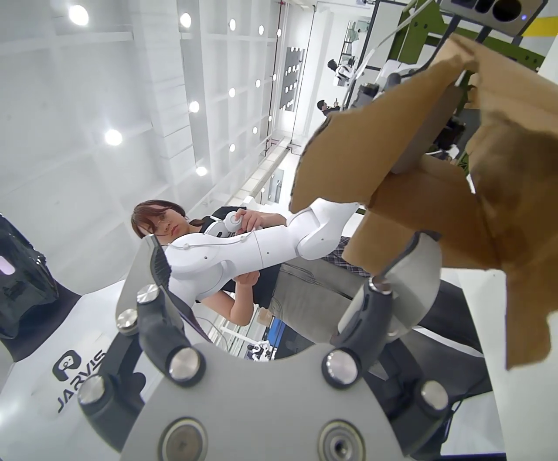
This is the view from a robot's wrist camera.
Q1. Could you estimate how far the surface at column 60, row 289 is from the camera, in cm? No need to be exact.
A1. 36cm

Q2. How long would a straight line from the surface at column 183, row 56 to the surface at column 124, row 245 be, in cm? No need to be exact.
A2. 385cm

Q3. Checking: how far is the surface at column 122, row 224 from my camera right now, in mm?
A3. 3764mm

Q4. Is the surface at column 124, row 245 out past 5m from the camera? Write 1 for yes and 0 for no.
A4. 0

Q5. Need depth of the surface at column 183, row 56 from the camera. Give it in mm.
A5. 3916mm

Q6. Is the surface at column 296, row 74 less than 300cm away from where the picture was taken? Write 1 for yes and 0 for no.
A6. 0

